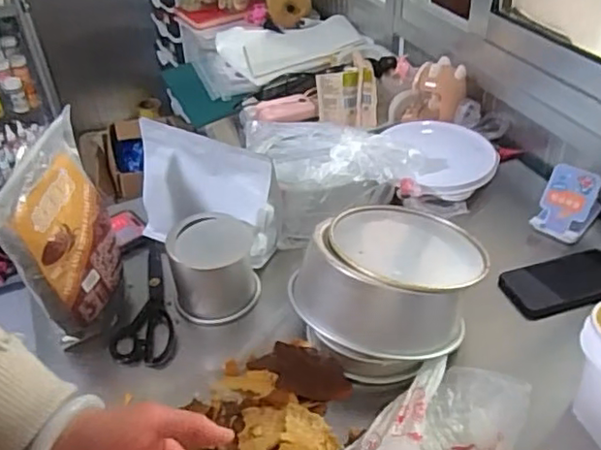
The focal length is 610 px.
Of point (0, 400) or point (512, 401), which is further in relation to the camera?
point (512, 401)

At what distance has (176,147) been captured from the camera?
810 millimetres

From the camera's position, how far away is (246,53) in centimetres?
141.8

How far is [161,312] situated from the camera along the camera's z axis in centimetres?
79.3

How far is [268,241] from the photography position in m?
0.852

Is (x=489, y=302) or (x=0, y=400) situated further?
(x=489, y=302)

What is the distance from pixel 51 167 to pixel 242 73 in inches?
29.02

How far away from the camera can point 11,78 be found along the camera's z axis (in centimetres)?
167.2

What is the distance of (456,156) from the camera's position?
96.2cm

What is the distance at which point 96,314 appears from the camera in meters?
0.740

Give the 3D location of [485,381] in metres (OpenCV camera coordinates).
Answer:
(0.200, 0.170, 0.667)

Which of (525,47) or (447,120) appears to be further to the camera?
(447,120)

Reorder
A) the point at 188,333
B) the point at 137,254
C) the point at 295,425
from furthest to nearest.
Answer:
the point at 137,254 → the point at 188,333 → the point at 295,425

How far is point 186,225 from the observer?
774mm

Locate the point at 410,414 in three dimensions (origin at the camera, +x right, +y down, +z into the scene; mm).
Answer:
(112, 194, 628)

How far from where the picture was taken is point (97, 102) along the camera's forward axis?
2.008 meters

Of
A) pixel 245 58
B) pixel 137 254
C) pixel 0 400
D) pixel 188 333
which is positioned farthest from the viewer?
pixel 245 58

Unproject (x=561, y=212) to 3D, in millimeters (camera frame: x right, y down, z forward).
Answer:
(360, -17, 846)

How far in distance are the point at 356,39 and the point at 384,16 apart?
133mm

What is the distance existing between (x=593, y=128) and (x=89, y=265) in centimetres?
70.5

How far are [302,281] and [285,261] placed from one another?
17.8 cm

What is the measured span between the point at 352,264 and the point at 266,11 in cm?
101.7

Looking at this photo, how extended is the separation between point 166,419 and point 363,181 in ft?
1.578
